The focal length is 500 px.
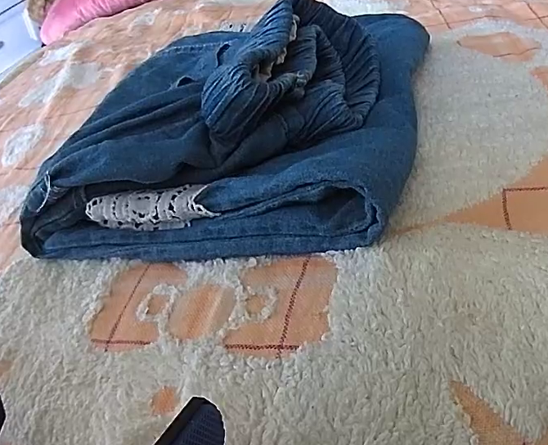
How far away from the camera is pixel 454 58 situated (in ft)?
1.016

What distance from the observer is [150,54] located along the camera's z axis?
52.8 cm

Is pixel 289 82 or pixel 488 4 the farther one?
pixel 488 4

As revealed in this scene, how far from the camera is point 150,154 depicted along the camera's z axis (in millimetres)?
205

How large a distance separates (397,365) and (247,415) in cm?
4.8

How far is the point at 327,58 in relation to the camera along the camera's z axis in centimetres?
26.6

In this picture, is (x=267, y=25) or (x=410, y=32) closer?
(x=267, y=25)

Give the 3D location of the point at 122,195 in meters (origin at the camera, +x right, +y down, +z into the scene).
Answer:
(-0.069, -0.013, 0.219)

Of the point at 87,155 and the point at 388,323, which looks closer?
the point at 388,323

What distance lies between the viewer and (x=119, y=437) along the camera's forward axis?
0.154m

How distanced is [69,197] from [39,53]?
74.8 cm

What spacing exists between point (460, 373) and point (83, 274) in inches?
7.12

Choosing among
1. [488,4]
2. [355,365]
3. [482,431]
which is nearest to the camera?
[482,431]

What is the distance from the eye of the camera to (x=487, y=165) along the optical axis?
204 mm

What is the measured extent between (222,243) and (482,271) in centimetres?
10.1

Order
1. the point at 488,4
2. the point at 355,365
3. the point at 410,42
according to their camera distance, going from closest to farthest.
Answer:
1. the point at 355,365
2. the point at 410,42
3. the point at 488,4

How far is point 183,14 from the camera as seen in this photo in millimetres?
639

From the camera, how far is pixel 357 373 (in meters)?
0.142

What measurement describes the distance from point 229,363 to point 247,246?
5.2 cm

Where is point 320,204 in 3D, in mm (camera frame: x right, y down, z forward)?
(17, -7, 189)

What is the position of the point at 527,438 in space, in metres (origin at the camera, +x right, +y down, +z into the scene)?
(0.063, 0.056, 0.108)

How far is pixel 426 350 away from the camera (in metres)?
0.140

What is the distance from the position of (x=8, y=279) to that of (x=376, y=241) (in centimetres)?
20.1
